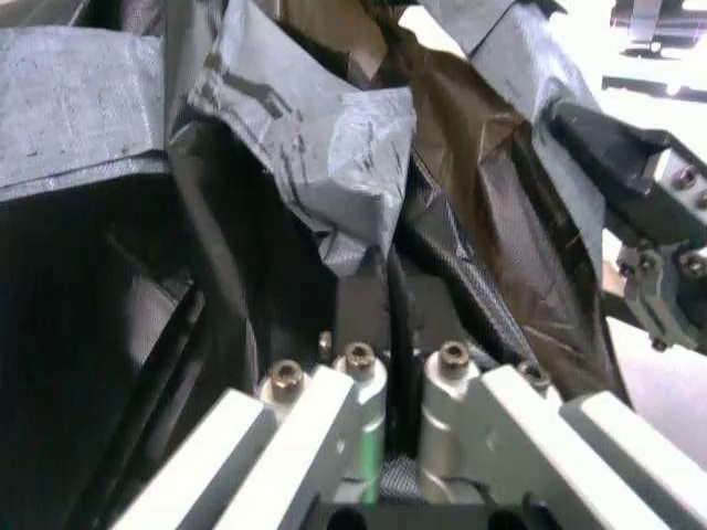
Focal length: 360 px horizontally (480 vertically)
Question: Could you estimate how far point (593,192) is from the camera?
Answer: 13.4 cm

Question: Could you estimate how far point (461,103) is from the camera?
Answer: 14.0 cm

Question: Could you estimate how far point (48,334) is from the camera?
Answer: 16.4 cm

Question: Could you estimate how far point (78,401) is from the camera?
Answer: 17.9 cm

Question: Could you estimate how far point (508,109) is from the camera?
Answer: 13.6 cm

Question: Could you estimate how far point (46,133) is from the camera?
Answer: 14.4 cm

